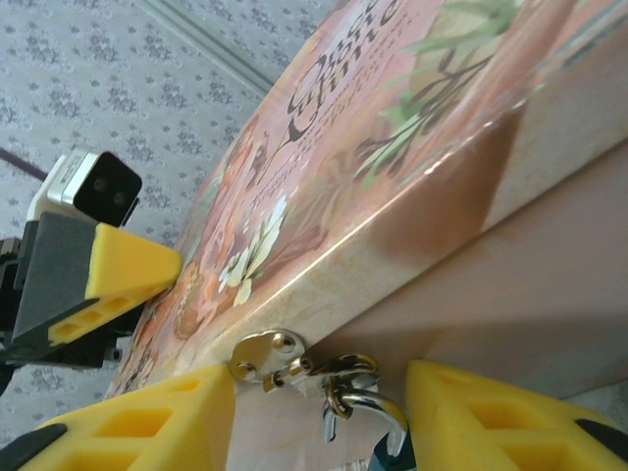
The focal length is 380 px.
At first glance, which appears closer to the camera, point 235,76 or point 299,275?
point 299,275

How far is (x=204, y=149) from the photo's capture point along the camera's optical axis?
0.719 meters

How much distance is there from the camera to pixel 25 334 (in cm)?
15.5

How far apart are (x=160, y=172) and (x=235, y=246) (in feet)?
2.077

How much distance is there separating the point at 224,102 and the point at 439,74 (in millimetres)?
729

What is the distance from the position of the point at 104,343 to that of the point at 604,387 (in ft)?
0.788

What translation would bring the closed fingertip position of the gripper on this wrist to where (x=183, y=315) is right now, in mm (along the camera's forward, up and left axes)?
(36, 8, 46)

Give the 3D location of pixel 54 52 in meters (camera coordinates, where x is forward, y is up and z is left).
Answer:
(0.609, 0.295, 0.419)

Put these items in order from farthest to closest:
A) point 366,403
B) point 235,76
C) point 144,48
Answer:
point 235,76, point 144,48, point 366,403

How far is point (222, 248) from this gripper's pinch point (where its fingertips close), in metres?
0.059

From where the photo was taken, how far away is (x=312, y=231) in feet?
0.249

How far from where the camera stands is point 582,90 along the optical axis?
4.5cm

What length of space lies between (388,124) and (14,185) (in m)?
0.714

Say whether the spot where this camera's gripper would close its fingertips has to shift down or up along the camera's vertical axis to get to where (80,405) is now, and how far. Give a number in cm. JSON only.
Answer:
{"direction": "down", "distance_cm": 25.3}

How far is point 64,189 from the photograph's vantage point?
0.223 meters

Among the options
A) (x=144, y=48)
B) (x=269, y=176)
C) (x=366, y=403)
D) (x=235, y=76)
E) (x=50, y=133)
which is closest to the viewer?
(x=366, y=403)

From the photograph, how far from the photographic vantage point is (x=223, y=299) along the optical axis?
10.2 cm

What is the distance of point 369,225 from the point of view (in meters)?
0.061

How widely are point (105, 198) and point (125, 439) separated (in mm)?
215

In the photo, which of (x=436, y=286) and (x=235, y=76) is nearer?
(x=436, y=286)

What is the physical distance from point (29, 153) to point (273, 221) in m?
0.679

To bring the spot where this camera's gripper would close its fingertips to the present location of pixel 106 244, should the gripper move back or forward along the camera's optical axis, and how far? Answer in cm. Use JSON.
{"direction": "forward", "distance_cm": 7.2}

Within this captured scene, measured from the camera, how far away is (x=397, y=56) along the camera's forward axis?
0.274 feet

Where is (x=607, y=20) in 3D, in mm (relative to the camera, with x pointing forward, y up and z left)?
(42, 24, -33)

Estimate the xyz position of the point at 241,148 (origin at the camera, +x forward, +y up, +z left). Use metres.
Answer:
(0.198, 0.045, 0.038)

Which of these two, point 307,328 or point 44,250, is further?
point 44,250

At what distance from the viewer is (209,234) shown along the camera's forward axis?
0.163 meters
